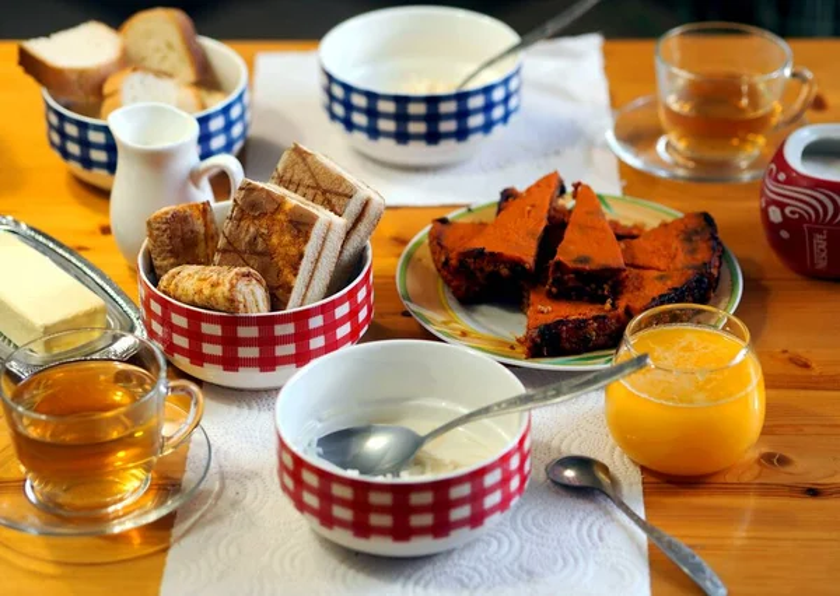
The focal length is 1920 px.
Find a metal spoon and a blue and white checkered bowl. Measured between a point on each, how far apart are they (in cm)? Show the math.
Metal spoon: pixel (408, 444), depth ≈ 98.4 cm
Blue and white checkered bowl: pixel (100, 142), depth ≈ 124.5 cm
Gap in the image plane ≈ 26.8 cm
Depth gap = 124.5 - 98.4 = 26.1 cm
Total distance = √(gap in the image plane² + depth gap²) = √(26.8² + 26.1²) = 37.4 cm
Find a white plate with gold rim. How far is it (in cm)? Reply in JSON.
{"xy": [508, 318], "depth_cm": 113.9}
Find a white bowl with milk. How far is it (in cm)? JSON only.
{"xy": [436, 474], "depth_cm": 94.2}
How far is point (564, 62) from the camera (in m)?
1.460
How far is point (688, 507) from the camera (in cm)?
99.4
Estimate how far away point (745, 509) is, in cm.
99.3
